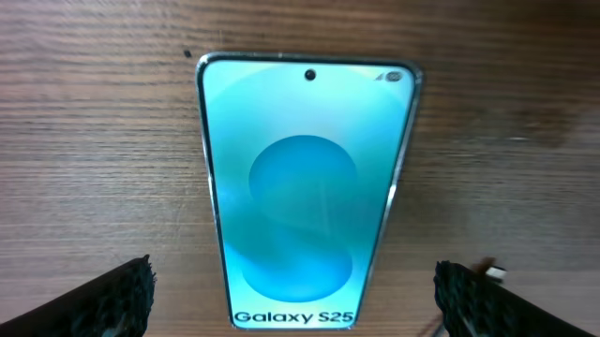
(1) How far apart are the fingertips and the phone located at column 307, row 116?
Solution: Looks like 5.2 cm.
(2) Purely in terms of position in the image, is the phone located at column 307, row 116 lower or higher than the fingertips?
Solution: The phone located at column 307, row 116 is higher in the image.
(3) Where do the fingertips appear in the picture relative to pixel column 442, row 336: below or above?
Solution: In the picture, the fingertips are above pixel column 442, row 336.
